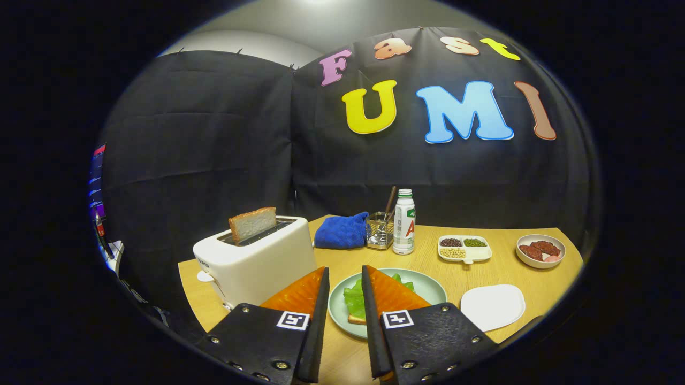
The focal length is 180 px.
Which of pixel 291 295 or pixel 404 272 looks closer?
pixel 291 295

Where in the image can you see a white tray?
[492,306]

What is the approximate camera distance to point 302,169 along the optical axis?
111.4 cm

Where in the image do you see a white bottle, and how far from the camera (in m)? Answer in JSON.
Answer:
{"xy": [403, 221], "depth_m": 0.450}

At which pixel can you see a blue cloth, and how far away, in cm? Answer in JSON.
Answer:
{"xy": [343, 231], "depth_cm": 56.5}

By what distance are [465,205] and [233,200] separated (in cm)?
112.5

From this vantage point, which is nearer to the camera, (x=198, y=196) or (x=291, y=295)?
(x=291, y=295)

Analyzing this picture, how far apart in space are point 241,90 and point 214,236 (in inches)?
42.68

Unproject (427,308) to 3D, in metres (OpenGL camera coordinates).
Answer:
(0.039, -0.062, -0.064)

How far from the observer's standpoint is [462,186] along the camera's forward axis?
1.836ft

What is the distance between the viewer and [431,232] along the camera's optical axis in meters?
0.607

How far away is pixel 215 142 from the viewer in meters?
0.691

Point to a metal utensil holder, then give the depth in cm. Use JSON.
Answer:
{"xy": [380, 231], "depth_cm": 52.0}

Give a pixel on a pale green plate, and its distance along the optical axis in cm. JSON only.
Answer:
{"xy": [428, 285], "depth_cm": 28.1}

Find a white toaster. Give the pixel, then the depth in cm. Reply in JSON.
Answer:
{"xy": [257, 261], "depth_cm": 19.8}

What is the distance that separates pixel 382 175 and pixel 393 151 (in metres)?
0.137

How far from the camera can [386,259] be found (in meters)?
0.463

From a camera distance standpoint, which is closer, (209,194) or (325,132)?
(209,194)

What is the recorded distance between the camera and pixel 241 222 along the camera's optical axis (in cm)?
24.7

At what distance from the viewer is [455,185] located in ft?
1.889

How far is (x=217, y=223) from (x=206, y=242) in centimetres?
73.5

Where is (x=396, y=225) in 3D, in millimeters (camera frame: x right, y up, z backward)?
(134, -83, -471)

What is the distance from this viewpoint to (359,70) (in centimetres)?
72.4
